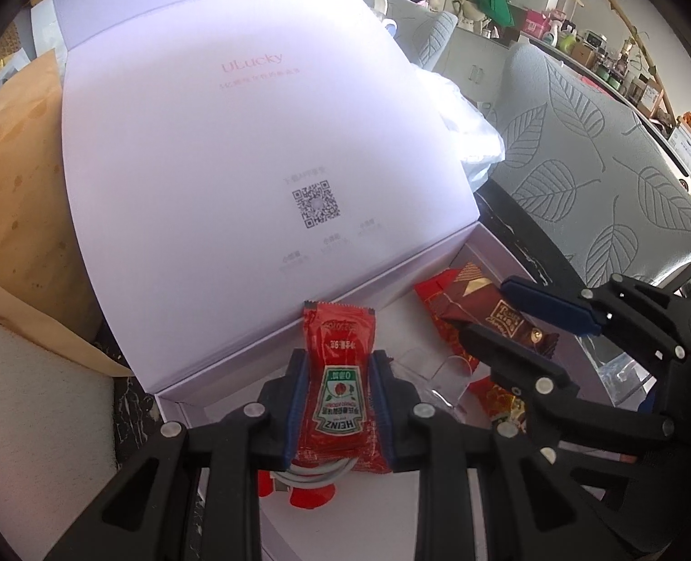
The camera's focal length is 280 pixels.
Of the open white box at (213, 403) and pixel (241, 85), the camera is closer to pixel (241, 85).
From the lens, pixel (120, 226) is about 90 millimetres away.
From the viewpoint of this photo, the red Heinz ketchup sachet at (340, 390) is 116 millimetres away.
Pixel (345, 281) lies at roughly 135 millimetres from the camera.
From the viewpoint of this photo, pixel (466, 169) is 184 millimetres away.
